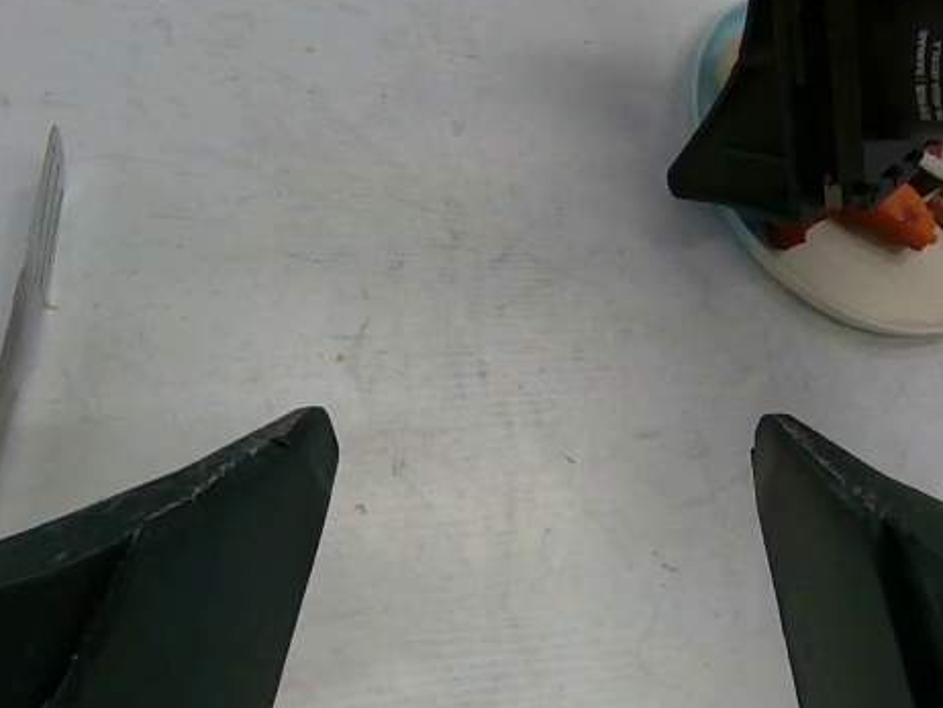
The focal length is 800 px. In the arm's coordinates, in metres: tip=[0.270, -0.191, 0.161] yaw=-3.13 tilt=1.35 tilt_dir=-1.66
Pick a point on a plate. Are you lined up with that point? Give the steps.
Plate: at (880, 290)
Where the gripper would land if lowered vertically: (382, 560)
Error right in the picture ~ 0.235 m
Error up in the picture ~ 0.148 m
Picture right, in the arm's axes = (cos(yaw), sin(yaw)) = (cos(-3.13), sin(-3.13)) = (-1.000, -0.012)
Picture up, in the arm's axes = (-sin(yaw), cos(yaw)) = (0.012, -1.000)
Move = error right * picture right + error up * picture up = 0.235 * (-1.000, -0.012) + 0.148 * (0.012, -1.000) = (-0.233, -0.151) m
New position = tip + move = (0.270, -0.191) + (-0.233, -0.151) = (0.037, -0.342) m
Length of the move = sqrt((-0.233)**2 + (-0.151)**2) = 0.278 m
Lined up (within 0.02 m)? 0.278 >= 0.02, so no
